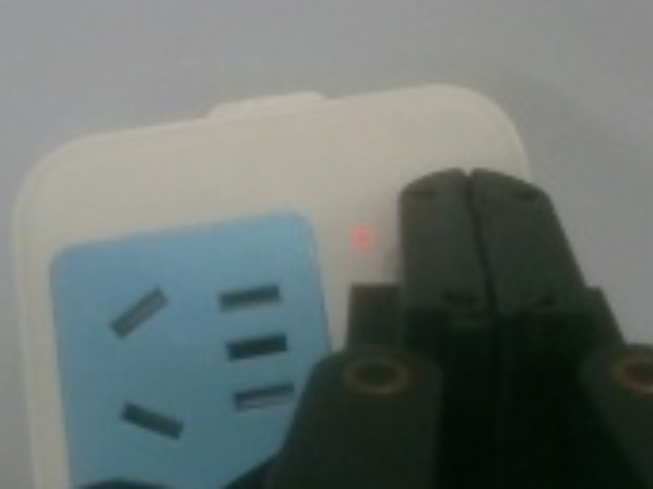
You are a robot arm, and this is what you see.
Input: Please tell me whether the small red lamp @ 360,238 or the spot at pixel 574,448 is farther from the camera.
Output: small red lamp @ 360,238
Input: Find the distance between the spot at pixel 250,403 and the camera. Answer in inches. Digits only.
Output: 4.3
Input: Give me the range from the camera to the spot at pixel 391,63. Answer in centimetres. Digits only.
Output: 14.6
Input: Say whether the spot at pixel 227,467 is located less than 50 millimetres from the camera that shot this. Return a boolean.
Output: False
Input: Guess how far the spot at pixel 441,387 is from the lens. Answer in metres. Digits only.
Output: 0.071
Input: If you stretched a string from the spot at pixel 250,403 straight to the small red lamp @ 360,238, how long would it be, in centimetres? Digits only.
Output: 2.6
